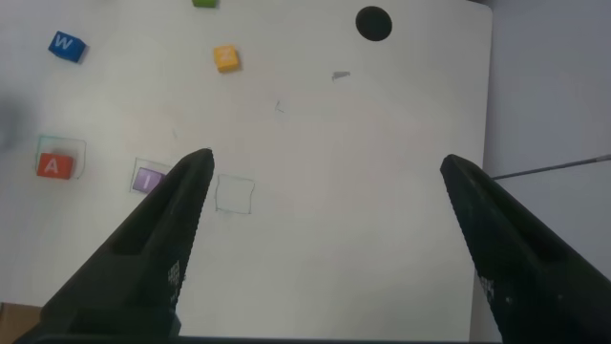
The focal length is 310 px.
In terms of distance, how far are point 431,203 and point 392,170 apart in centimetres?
7.5

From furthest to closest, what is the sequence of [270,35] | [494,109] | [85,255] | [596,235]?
[494,109]
[270,35]
[85,255]
[596,235]

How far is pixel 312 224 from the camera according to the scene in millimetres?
433

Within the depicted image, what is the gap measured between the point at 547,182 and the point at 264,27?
43.9cm

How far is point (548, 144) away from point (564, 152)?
0.025 metres

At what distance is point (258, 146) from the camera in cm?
43.7

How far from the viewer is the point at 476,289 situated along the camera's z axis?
46.1 centimetres

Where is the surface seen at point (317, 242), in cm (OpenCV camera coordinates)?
(2.0, 9.2, 43.0)

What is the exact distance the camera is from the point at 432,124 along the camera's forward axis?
0.476 m

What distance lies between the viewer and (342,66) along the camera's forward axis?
46.9 cm

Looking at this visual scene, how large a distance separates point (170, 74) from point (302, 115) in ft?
0.635

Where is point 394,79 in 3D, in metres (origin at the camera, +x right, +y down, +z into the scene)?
(0.141, -0.148, 0.477)

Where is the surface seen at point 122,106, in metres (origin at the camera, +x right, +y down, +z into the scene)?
(-0.246, -0.094, 0.419)

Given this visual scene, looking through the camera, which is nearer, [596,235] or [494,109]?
[596,235]

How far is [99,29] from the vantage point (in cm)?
42.8

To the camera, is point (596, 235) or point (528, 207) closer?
point (596, 235)

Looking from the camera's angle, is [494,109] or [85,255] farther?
[494,109]

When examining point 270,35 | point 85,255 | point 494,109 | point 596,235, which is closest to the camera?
point 596,235

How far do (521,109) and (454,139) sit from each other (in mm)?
96

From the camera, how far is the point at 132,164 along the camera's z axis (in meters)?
0.411

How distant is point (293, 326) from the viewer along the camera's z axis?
1.351ft

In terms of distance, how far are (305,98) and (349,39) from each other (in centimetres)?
12.0

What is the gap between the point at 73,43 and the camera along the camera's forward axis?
1.329 feet
